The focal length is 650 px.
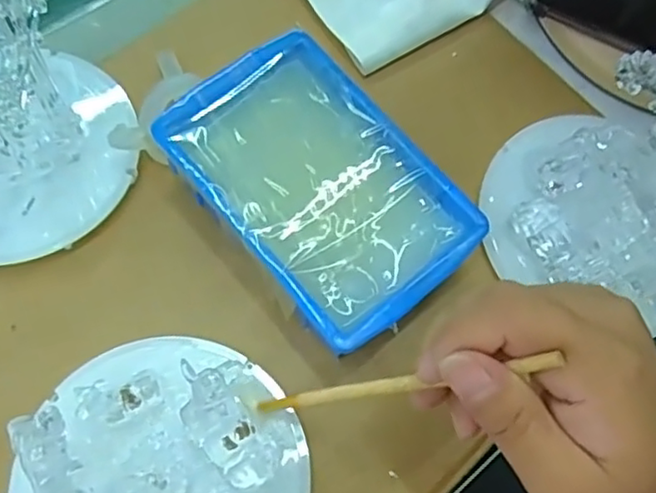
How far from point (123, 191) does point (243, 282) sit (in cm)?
8.0

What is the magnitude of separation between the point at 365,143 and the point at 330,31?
109 mm

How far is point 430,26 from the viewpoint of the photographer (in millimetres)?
397

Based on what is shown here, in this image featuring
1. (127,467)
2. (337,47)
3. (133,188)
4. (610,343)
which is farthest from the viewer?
(337,47)

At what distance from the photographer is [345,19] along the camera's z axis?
1.289 ft

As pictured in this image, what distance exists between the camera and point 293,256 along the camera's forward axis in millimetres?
299

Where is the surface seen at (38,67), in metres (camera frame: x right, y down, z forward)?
(-0.161, -0.100, 0.363)

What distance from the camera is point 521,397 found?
200 mm

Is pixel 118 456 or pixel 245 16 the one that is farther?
pixel 245 16

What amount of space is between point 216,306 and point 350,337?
87mm

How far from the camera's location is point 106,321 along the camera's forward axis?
13.09 inches

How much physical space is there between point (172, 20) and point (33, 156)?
0.413 ft

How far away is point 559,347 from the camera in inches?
7.62

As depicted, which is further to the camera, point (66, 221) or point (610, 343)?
point (66, 221)

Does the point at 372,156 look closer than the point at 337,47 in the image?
Yes

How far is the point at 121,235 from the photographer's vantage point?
0.34m

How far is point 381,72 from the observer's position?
0.39m

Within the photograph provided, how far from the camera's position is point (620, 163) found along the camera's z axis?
36.5 centimetres

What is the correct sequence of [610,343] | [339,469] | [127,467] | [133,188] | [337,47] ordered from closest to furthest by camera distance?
1. [610,343]
2. [127,467]
3. [339,469]
4. [133,188]
5. [337,47]

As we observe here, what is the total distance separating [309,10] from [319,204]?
15.4 cm

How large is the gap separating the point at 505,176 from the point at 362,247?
10.7 cm

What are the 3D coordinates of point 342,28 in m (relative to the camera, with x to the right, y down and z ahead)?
(0.009, -0.130, 0.390)

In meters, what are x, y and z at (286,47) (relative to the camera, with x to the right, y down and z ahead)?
(-0.021, -0.101, 0.329)
